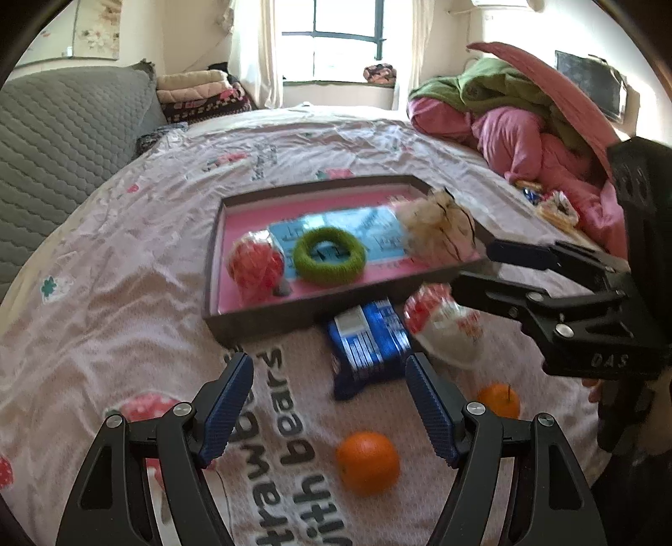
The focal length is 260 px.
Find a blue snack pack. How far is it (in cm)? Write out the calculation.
Pixel: (370, 340)
Opposite edges: (334, 361), (406, 330)
Span in the image = √((406 − 334)² + (361 − 330)²) = 78 px
Physical span ≈ 5.5 cm
Depth = focal length × physical span / span in the image = 260 × 5.5 / 78 = 18.3 cm
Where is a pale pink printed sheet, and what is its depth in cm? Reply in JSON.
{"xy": [126, 261], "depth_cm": 26.2}
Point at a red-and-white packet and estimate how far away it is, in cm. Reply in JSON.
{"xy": [256, 265], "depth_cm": 20.0}
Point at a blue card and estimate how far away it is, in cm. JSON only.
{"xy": [370, 227], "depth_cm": 31.7}
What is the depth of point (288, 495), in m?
0.12
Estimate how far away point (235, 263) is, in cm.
20.4
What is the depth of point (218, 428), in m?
0.07
